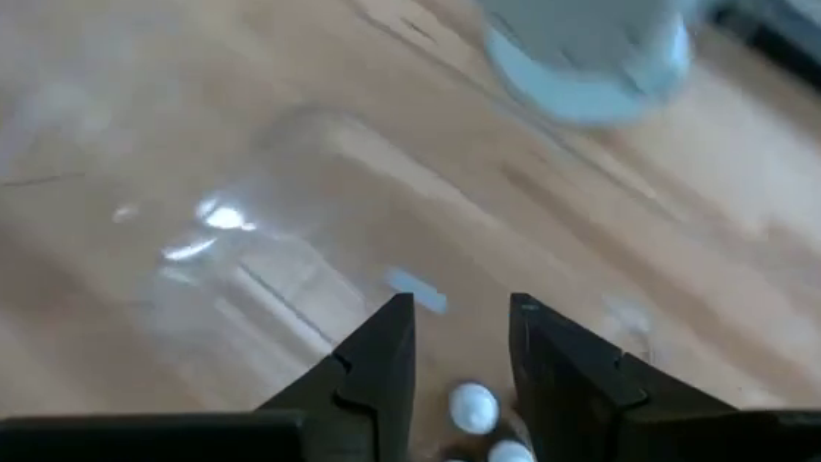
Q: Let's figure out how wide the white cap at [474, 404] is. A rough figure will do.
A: approx. 2 cm
